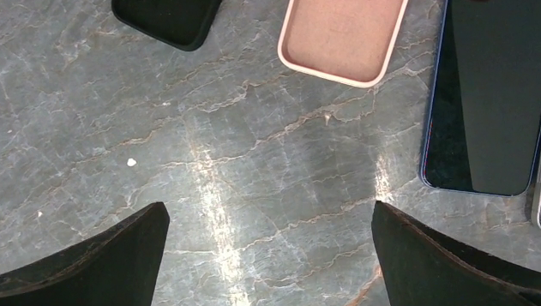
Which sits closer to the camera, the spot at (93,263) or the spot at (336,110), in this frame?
the spot at (93,263)
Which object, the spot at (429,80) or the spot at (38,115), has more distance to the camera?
the spot at (38,115)
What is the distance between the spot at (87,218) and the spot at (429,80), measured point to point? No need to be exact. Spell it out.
twenty-nine centimetres
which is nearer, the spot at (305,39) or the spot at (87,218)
the spot at (305,39)
